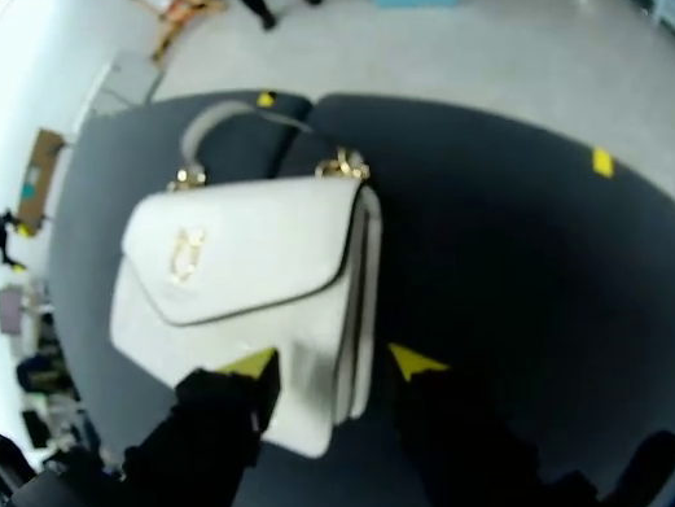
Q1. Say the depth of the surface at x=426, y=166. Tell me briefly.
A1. It's about 154 millimeters away.

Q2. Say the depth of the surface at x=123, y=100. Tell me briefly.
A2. It's about 1795 millimeters away.

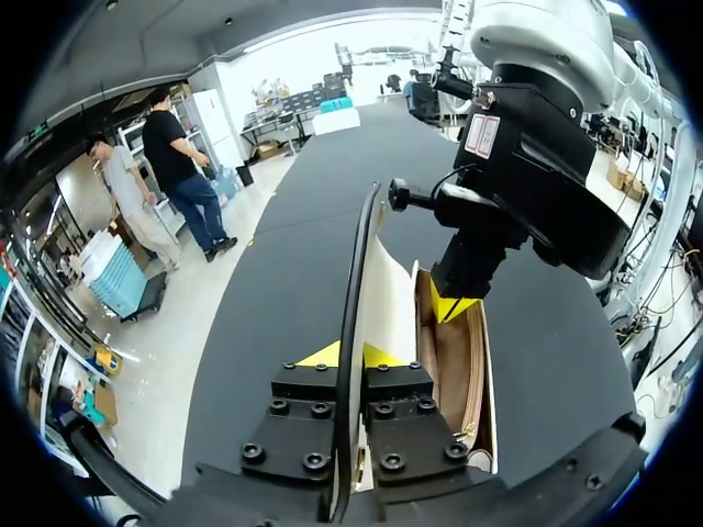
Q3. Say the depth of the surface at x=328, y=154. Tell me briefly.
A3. It's about 981 millimeters away.

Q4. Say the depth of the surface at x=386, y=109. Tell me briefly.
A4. It's about 1841 millimeters away.

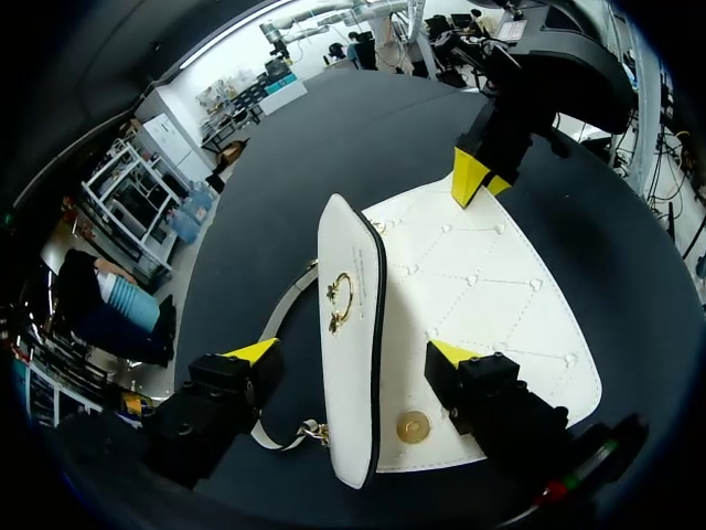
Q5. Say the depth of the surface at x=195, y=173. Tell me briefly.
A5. It's about 3767 millimeters away.

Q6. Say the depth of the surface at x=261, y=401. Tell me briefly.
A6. It's about 82 millimeters away.

